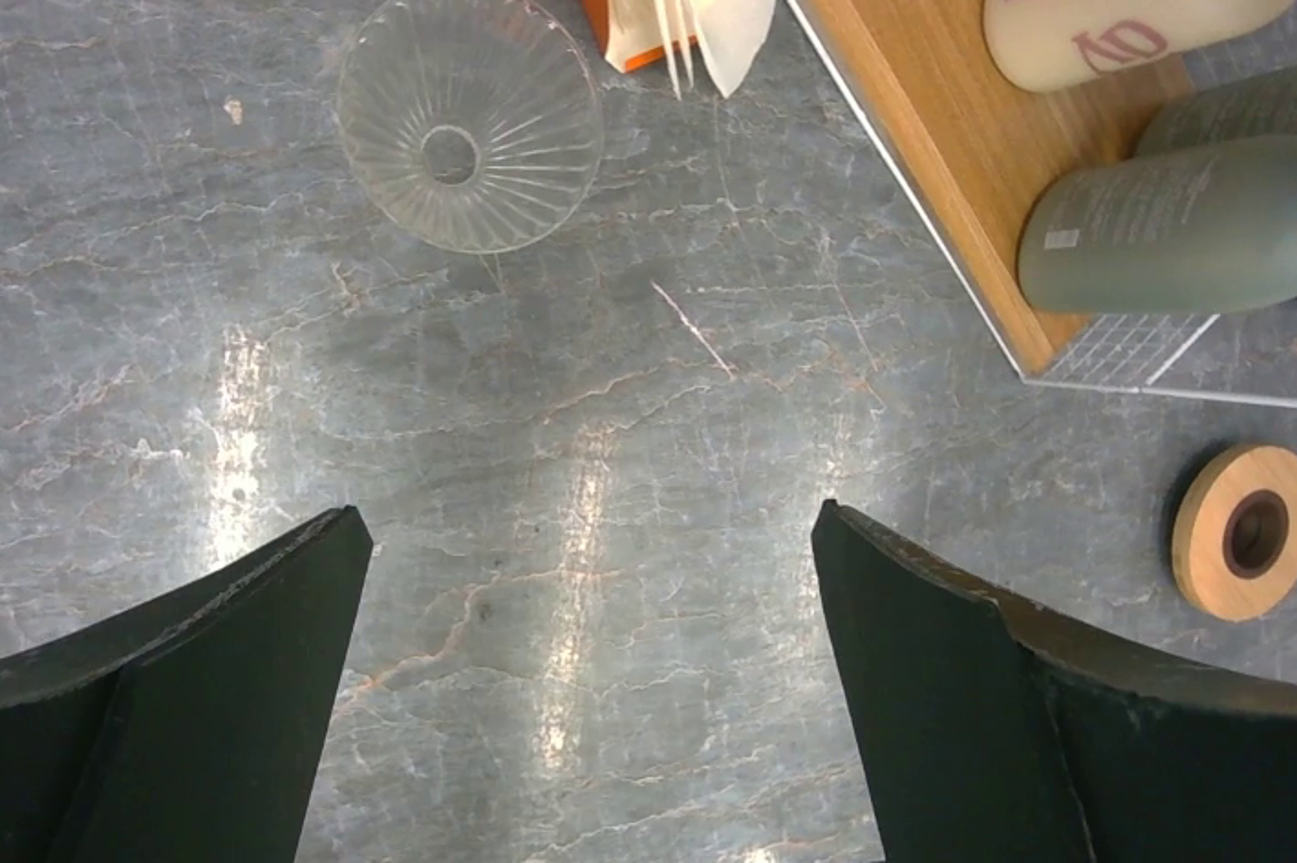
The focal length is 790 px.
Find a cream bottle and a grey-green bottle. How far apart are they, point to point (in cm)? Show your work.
Cream bottle: pixel (1067, 31), depth ≈ 37.4 cm
Grey-green bottle: pixel (1213, 227), depth ≈ 34.3 cm
Gap in the image plane ≈ 11.1 cm
Depth gap = 37.4 - 34.3 = 3.1 cm
Distance = √(gap in the image plane² + depth gap²) = √(11.1² + 3.1²) = 11.5 cm
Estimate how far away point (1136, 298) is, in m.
0.385
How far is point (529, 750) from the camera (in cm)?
41.3
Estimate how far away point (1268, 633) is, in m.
0.580
